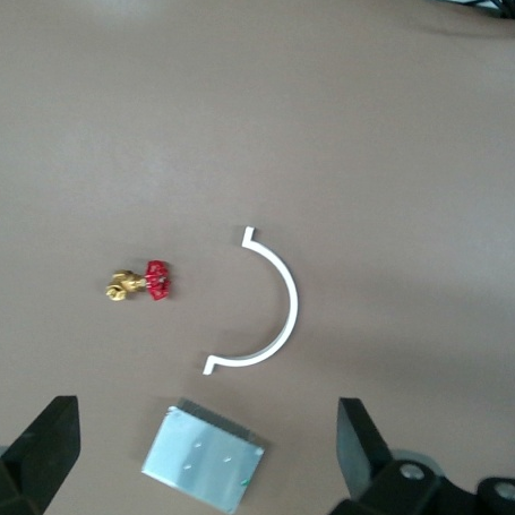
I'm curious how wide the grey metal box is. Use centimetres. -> Just about 13.2 centimeters.
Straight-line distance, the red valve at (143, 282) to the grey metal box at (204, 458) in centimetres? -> Looks like 23.8 centimeters.
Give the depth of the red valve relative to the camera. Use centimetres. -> It's 56.1 centimeters away.
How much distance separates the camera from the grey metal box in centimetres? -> About 55.7 centimeters.
